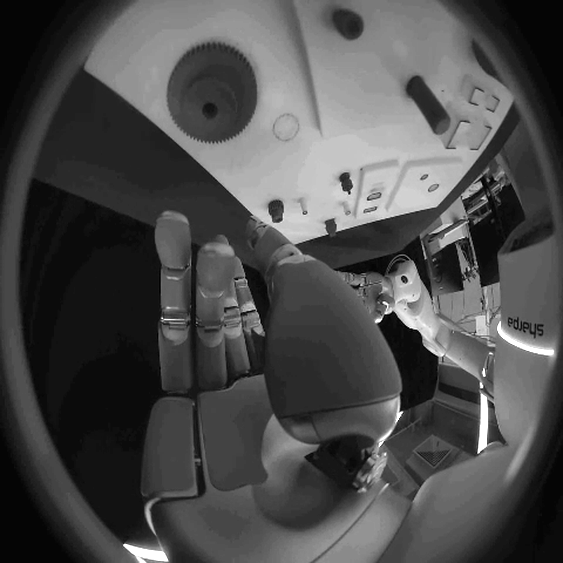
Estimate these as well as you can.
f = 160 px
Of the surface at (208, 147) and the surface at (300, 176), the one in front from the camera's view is the surface at (208, 147).
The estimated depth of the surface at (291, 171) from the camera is 16 centimeters.
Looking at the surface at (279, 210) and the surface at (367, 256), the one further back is the surface at (367, 256).
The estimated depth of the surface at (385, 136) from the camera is 12 centimeters.
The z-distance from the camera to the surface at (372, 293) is 33 centimeters.
